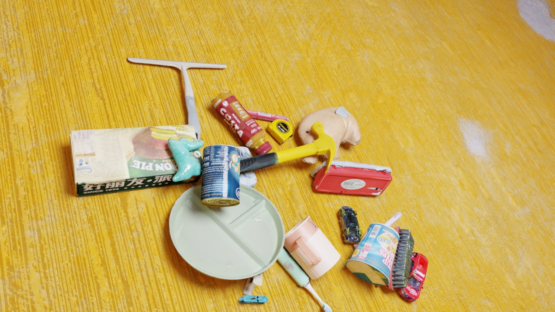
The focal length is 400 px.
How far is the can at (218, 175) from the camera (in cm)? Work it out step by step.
Opposite edges: (221, 144), (220, 206)
True size across the line of sight ~ 12.1 cm
Size in the image = sqrt((221 - 220)**2 + (206 - 144)**2) = 62 px
Depth = focal length * true size / size in the image = 400 * 12.1 / 62 = 78.1 cm
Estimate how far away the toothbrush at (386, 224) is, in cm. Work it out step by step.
Opposite edges: (354, 248), (401, 213)
True size across the line of sight ~ 14.3 cm
Size in the image = sqrt((401 - 354)**2 + (248 - 213)**2) = 59 px
Depth = focal length * true size / size in the image = 400 * 14.3 / 59 = 96.9 cm
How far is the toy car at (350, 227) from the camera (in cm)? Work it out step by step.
Opposite edges: (347, 206), (353, 244)
True size across the line of sight ~ 9.0 cm
Size in the image = sqrt((353 - 347)**2 + (244 - 206)**2) = 38 px
Depth = focal length * true size / size in the image = 400 * 9.0 / 38 = 94.7 cm
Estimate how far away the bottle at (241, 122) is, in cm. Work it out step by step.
Opposite edges: (217, 94), (266, 152)
True size across the line of sight ~ 17.8 cm
Size in the image = sqrt((266 - 217)**2 + (152 - 94)**2) = 76 px
Depth = focal length * true size / size in the image = 400 * 17.8 / 76 = 93.7 cm
